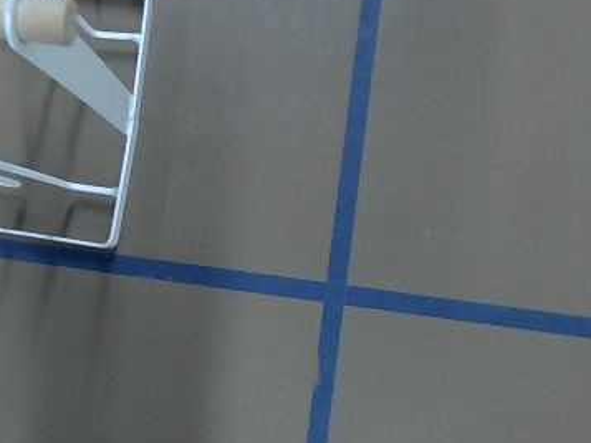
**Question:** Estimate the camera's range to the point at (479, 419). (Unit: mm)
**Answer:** 380 mm.

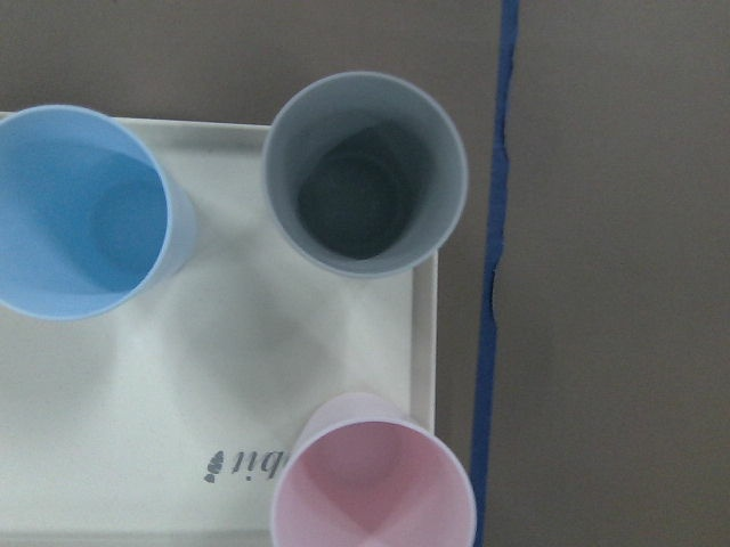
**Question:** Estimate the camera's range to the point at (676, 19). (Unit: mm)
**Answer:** 293 mm.

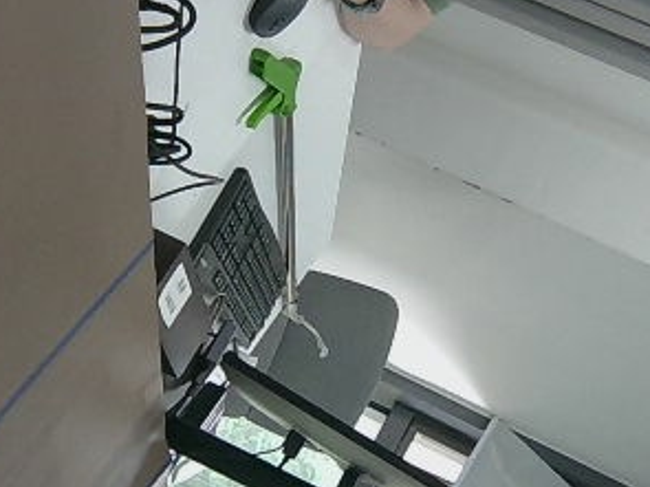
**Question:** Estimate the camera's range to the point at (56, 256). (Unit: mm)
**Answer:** 727 mm.

